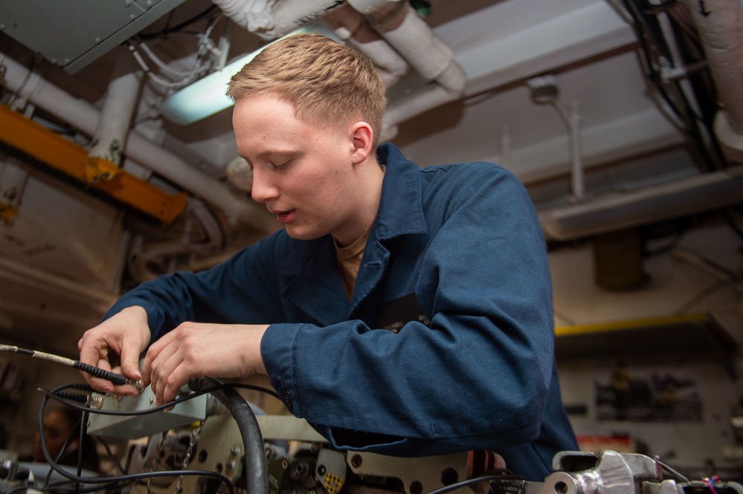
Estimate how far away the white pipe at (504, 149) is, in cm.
359.8
